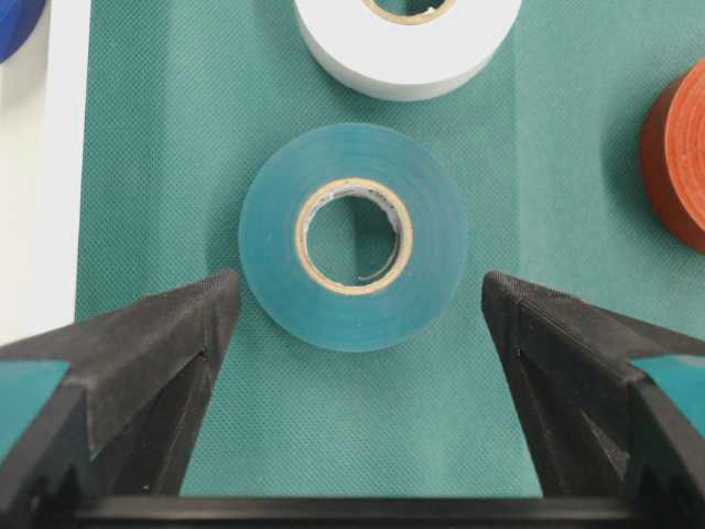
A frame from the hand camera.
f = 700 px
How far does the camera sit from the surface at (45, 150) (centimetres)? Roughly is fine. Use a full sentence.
In this image, the depth of the surface at (45, 150) is roughly 19 centimetres.

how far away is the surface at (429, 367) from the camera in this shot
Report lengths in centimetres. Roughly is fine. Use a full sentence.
Along the camera's viewing axis, the surface at (429, 367) is 23 centimetres out.

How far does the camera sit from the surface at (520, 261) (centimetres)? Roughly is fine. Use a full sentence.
In this image, the depth of the surface at (520, 261) is roughly 24 centimetres.

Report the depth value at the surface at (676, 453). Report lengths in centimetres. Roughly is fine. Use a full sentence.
The surface at (676, 453) is at a depth of 9 centimetres.

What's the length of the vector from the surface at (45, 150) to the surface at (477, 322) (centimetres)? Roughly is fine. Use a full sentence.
Taking depth into account, the surface at (45, 150) and the surface at (477, 322) are 14 centimetres apart.

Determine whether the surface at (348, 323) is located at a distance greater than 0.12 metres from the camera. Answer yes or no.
yes

